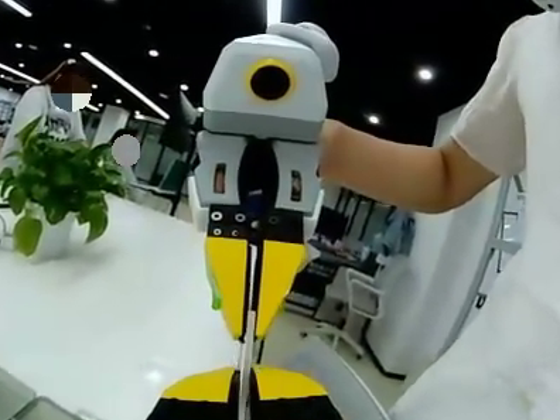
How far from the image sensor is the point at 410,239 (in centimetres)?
257.4

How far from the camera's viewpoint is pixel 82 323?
1.246 ft

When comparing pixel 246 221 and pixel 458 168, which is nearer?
pixel 246 221

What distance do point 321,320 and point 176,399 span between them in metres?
3.095

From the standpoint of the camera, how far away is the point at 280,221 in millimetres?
152

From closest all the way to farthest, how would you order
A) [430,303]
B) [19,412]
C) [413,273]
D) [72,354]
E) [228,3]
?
1. [19,412]
2. [72,354]
3. [430,303]
4. [413,273]
5. [228,3]

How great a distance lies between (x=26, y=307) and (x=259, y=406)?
48.3cm

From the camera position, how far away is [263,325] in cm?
11.9

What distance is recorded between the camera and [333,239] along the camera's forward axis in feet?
11.513

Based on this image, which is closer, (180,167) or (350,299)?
(180,167)

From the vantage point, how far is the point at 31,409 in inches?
5.92

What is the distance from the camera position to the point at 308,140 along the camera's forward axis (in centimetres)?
19.5

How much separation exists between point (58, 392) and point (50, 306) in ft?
0.685

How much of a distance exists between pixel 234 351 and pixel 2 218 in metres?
0.750

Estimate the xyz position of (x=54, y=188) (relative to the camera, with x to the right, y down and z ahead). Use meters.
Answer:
(-0.461, -0.055, 0.487)

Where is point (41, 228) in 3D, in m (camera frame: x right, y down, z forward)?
(-0.491, 0.028, 0.474)

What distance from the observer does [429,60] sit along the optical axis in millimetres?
2589

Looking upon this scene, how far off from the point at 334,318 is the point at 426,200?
9.254 ft

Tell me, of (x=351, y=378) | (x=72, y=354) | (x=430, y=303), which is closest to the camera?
(x=351, y=378)

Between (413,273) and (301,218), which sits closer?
(301,218)

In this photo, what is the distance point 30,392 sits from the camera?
0.168m

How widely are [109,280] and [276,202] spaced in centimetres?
58.3

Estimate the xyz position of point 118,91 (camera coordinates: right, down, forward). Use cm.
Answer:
(-293.6, -231.5, 468.1)
